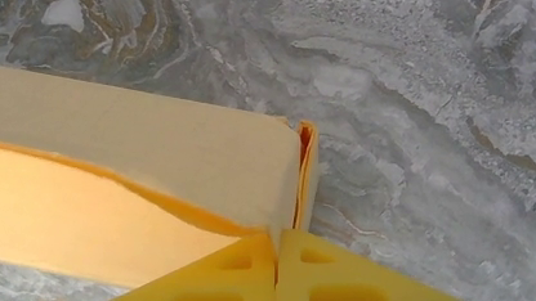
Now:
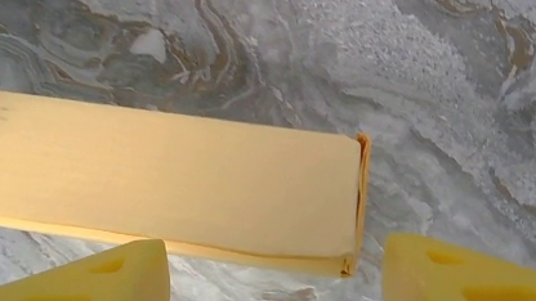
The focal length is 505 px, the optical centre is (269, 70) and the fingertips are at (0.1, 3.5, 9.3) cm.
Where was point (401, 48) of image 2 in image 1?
out of view
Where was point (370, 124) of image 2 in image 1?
[326, 79]
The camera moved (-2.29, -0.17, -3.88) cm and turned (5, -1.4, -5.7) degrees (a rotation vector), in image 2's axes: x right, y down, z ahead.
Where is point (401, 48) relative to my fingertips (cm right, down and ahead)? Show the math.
Same point in image 1: out of view, so can't triangulate
Estimated depth ≈ 26.9 cm
Right of the camera = (x - centre x) × depth / focal length = (401 - 269) × 26.9 / 505 = 7.0 cm
Down from the camera = (y - centre y) × depth / focal length = (48 - 70) × 26.9 / 505 = -1.2 cm
From the fingertips = (right, down, depth) - fingertips = (7.0, -1.2, 26.9) - (0.1, 3.5, 9.3) = (6.9, -4.7, 17.6) cm
Between the fingers? no
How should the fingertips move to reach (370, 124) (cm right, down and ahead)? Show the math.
Same point in image 1: (326, 79)
Lens distortion: small
Corrected for the turn = (326, 79) rotated by (-5, 1.4, 5.7) degrees = (336, 130)
Parallax in x = 336 - 370 = -34 px
Pixels from centre = 336 - 269 = 67 px
Depth = (focal length × move right - pixels from centre × move ahead) / parallax = (505 × (-2.29) - 67 × (-3.88)) / (-34) = (-1156.45 - (-259.96)) / (-34) = -896.49 / (-34) = 26.4 cm
Right of the camera = (x - centre x) × depth / focal length = (370 - 269) × 26.4 / 505 = 5.3 cm
Down from the camera = (y - centre y) × depth / focal length = (124 - 70) × 26.4 / 505 = 2.8 cm
From the fingertips = (right, down, depth) - fingertips = (5.3, 2.8, 26.4) - (0.1, 3.5, 9.3) = (5.2, -0.7, 17.1) cm
Between the fingers? no
